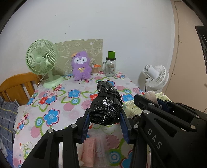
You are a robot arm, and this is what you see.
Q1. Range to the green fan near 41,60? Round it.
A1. 31 cm

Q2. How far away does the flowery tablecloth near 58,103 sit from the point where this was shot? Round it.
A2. 34 cm

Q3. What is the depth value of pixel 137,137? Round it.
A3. 6 cm

